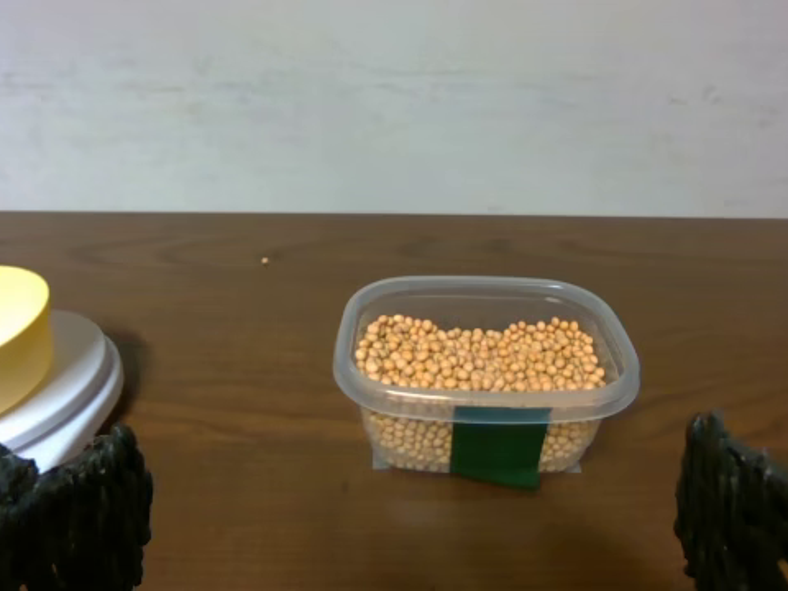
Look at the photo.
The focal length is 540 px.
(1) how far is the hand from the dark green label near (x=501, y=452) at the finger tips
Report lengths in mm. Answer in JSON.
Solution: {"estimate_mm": 196}
